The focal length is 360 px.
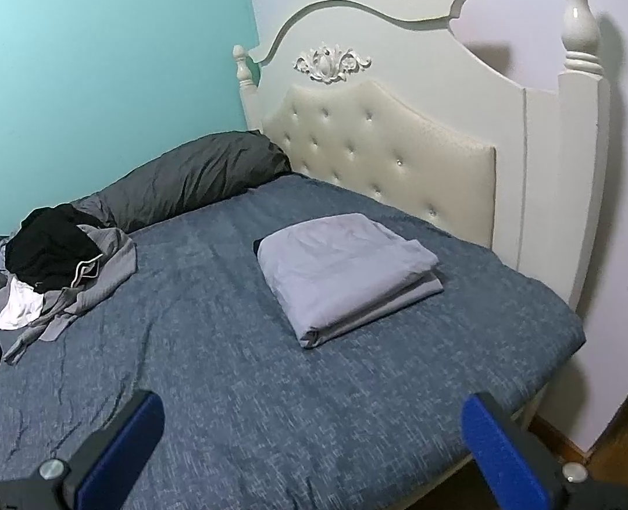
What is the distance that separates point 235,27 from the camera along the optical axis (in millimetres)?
1376

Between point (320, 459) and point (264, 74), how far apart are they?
1302mm

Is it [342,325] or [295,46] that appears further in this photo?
[295,46]

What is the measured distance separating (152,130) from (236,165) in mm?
524

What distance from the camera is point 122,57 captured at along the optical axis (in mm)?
1194

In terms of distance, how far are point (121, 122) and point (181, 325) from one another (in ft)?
3.678

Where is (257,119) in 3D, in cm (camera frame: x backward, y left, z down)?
(-148.2, 24.7, -60.2)

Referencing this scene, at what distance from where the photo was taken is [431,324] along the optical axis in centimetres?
50.8

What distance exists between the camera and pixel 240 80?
1.459 metres

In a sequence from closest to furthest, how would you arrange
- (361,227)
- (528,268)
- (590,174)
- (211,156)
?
(590,174) → (528,268) → (361,227) → (211,156)

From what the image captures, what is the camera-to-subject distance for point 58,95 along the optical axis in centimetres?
110.8

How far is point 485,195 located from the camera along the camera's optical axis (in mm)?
610

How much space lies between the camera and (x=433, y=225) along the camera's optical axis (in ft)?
2.483

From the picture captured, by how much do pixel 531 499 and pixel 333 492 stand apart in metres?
0.334

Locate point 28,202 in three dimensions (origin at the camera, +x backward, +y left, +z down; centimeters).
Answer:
(-118.5, 125.0, -26.9)

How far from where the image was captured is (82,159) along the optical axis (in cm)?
127.1

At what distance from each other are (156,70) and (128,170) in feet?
1.511

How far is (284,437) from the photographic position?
39.5cm

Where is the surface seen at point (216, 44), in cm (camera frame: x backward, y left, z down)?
(-137.2, 43.5, -96.6)

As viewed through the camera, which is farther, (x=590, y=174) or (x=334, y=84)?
(x=334, y=84)

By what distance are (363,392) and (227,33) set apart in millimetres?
1593

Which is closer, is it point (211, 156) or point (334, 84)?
point (334, 84)

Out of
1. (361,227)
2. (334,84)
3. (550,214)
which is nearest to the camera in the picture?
(550,214)
